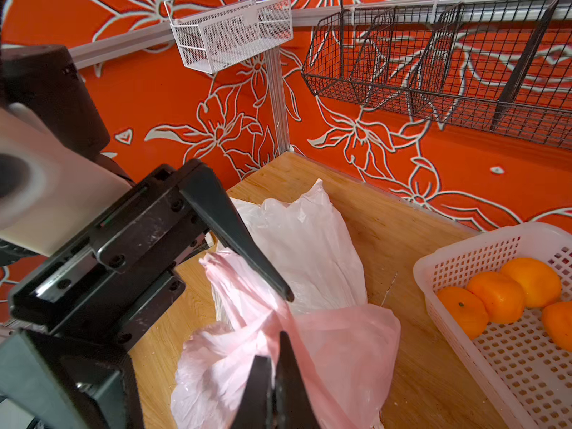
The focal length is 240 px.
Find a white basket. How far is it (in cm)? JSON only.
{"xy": [221, 36], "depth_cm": 50.7}
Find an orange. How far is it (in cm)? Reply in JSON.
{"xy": [464, 306], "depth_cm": 38.5}
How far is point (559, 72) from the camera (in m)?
0.358
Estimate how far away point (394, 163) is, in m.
0.646
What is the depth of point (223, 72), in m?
0.698
